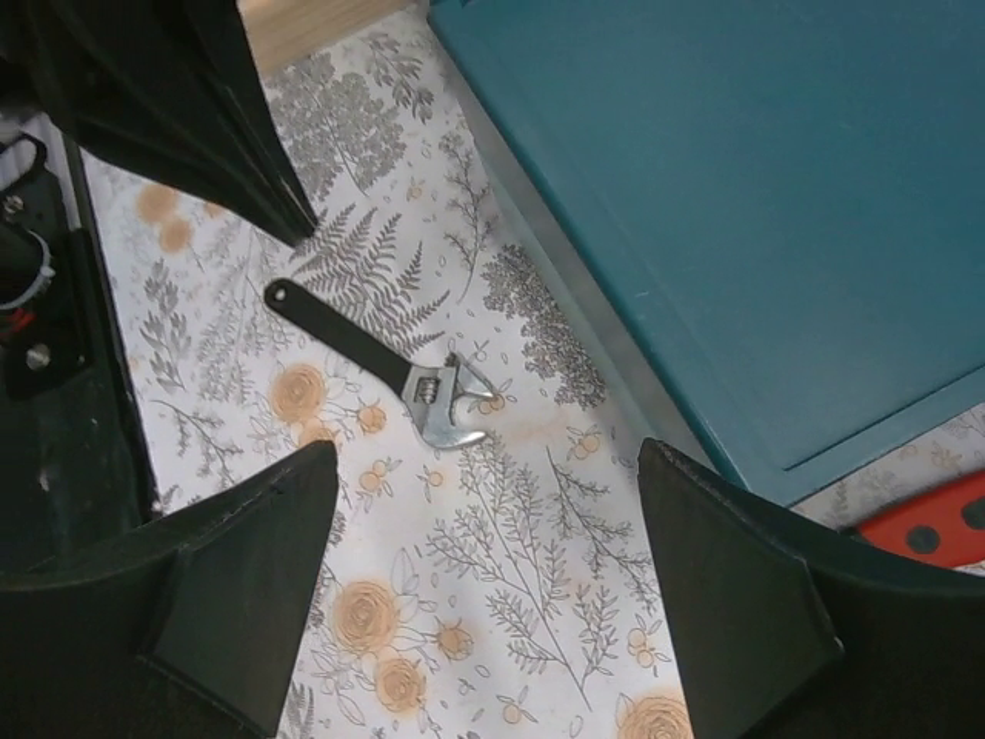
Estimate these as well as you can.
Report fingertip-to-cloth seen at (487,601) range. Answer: Approx. 8 inches.
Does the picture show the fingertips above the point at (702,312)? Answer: No.
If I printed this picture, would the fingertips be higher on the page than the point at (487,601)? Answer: Yes.
